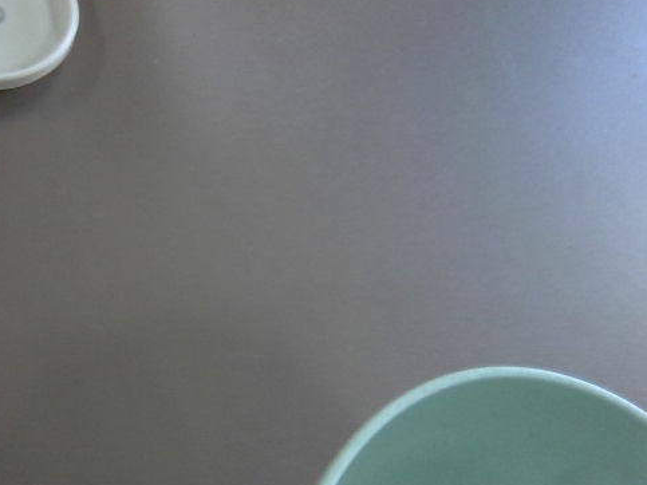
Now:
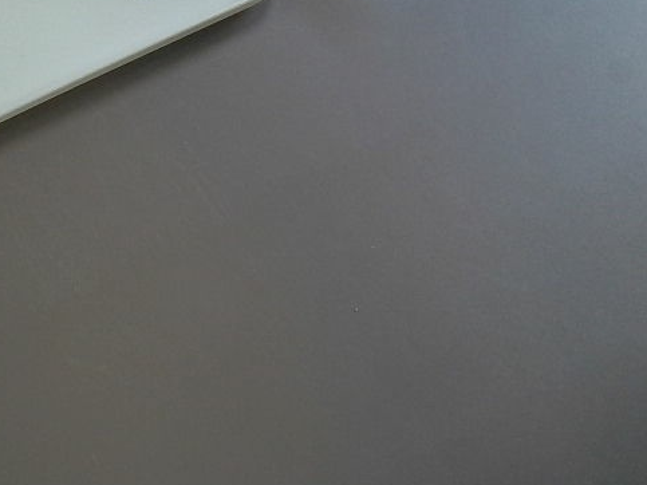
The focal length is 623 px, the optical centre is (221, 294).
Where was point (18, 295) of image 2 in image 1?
out of view
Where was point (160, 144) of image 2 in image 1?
out of view
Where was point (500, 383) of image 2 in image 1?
out of view
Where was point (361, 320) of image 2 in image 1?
out of view
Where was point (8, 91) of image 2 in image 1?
out of view
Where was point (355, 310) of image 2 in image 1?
out of view
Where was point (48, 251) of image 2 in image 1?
out of view
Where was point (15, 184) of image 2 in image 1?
out of view
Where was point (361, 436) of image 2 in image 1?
out of view
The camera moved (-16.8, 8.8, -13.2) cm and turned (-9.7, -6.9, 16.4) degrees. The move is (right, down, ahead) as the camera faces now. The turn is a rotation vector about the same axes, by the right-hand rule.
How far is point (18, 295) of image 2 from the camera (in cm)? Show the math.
Same point in image 1: out of view, so can't triangulate
Estimated depth ≈ 32.7 cm
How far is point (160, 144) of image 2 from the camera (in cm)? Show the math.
Same point in image 1: out of view, so can't triangulate
Estimated depth ≈ 34.8 cm
